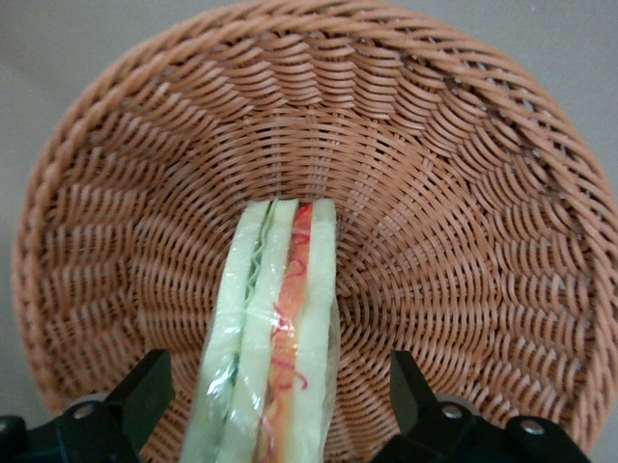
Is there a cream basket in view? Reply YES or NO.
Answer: NO
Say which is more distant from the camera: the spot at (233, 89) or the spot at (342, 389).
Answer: spot at (342, 389)
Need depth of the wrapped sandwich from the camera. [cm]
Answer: 14.6
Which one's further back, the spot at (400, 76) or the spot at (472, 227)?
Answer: spot at (472, 227)
